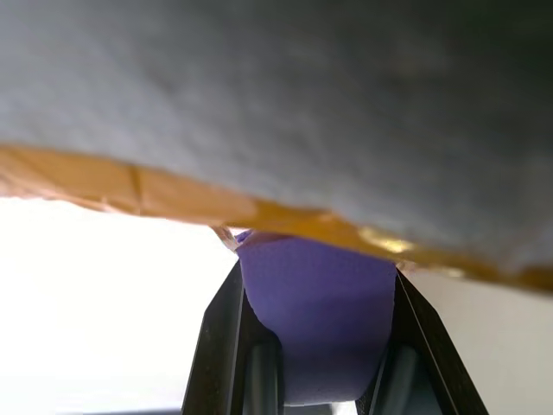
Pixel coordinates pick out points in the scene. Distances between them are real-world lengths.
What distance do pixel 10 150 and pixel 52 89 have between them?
3.0cm

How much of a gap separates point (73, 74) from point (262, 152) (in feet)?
0.139

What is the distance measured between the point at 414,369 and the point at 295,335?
0.89 inches

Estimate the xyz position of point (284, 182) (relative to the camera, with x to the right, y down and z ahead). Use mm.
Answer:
(2, -5, 65)

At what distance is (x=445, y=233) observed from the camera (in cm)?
6.5

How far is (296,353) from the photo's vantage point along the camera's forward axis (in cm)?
6.4

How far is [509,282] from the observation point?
0.072 m

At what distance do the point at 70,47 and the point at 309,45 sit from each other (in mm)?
46

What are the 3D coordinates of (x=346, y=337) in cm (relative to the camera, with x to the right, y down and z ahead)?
(1.3, 2.3, 6.1)

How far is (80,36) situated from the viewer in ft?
0.200

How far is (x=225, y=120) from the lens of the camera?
0.062 m

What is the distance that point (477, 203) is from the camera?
0.200 ft

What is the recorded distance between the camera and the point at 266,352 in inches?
2.41

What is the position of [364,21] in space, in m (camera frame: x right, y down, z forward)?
(0.013, -0.028, 0.050)

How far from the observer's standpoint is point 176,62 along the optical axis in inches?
2.37

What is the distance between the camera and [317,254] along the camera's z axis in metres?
0.056

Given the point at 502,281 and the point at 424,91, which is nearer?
the point at 424,91
